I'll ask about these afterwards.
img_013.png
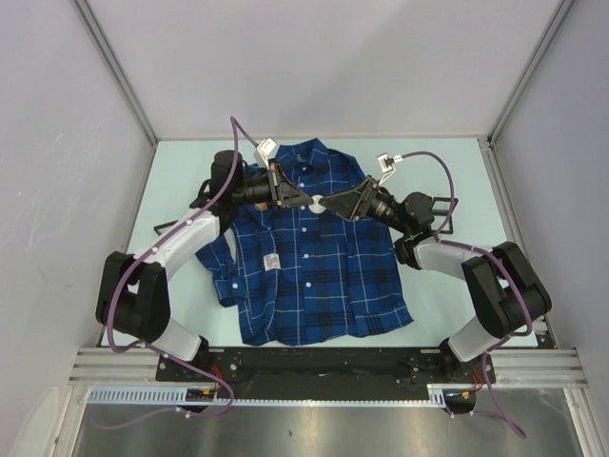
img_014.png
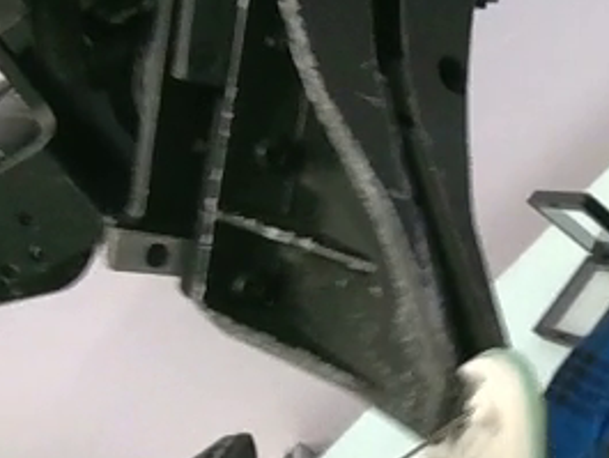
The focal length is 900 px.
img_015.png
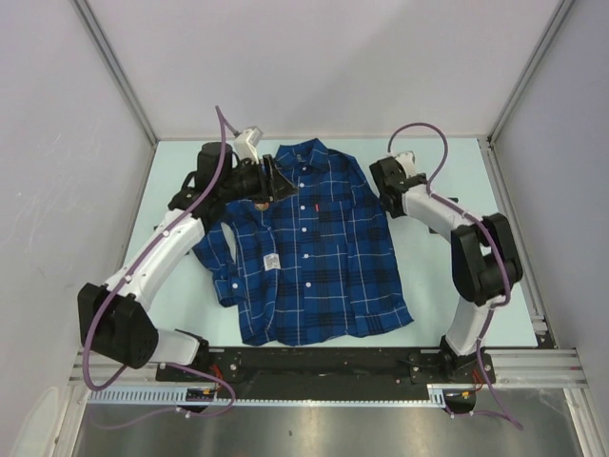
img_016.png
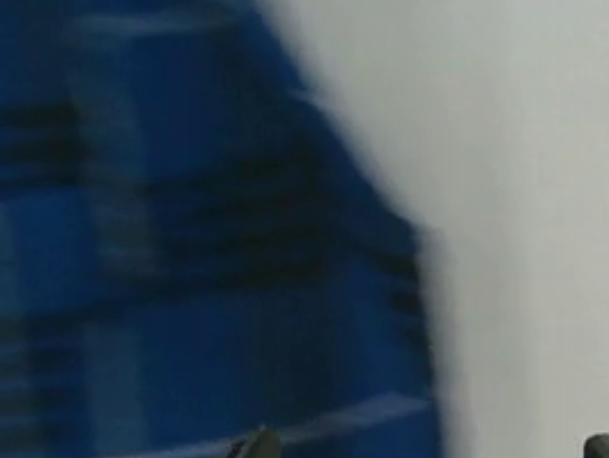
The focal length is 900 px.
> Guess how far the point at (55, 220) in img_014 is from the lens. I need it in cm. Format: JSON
{"value_cm": 29.7}
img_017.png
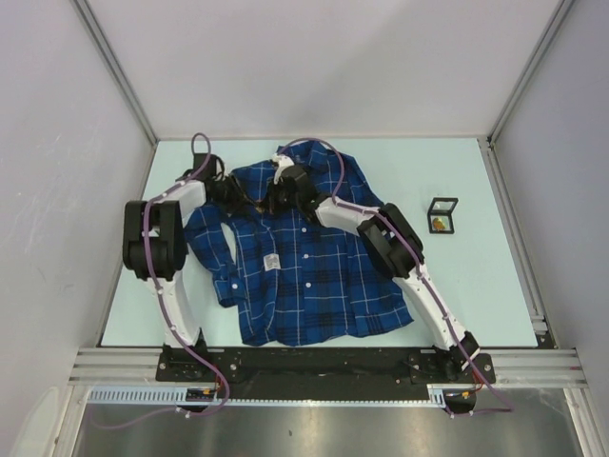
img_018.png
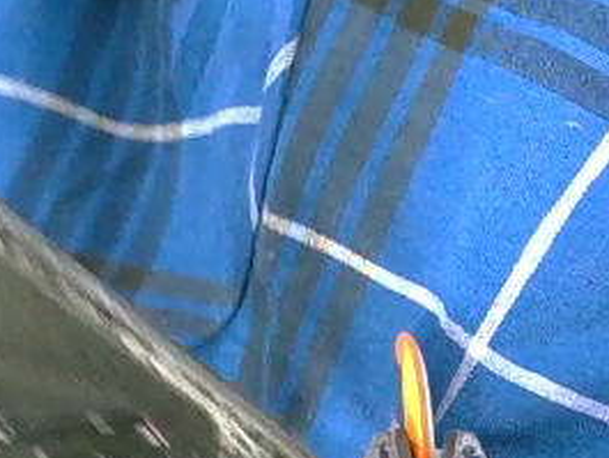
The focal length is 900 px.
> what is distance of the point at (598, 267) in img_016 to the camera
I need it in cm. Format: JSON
{"value_cm": 29.6}
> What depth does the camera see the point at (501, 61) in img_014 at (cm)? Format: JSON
{"value_cm": 71.0}
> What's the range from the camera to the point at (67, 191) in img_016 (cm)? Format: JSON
{"value_cm": 28.1}
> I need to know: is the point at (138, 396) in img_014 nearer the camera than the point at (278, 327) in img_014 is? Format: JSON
{"value": false}
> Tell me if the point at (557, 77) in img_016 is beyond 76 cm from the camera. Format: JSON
{"value": false}
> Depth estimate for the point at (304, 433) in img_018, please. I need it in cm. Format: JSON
{"value_cm": 16.7}
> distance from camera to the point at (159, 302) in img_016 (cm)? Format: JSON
{"value_cm": 27.4}
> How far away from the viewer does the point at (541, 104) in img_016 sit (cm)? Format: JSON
{"value_cm": 30.4}
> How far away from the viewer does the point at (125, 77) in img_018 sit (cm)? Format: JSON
{"value_cm": 21.6}
